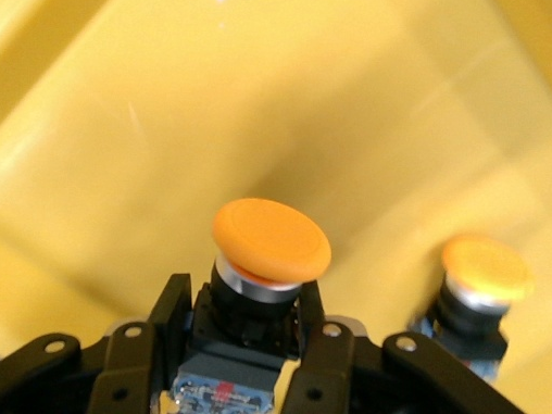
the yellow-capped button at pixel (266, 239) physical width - 0.04 m
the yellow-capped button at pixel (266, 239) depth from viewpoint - 0.12 m
